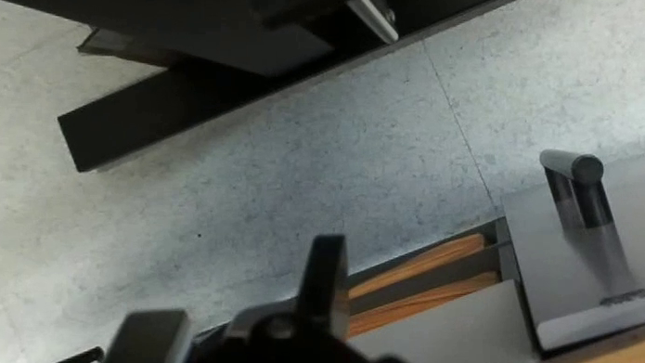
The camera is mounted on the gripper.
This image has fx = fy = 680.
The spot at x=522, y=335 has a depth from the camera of 25 cm.
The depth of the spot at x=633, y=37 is 72 cm.
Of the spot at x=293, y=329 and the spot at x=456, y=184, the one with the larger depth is the spot at x=456, y=184.
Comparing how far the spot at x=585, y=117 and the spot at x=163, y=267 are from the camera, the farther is the spot at x=163, y=267.
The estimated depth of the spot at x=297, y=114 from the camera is 82 cm.
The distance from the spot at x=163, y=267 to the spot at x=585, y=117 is 54 cm.
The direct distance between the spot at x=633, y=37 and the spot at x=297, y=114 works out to 40 cm.
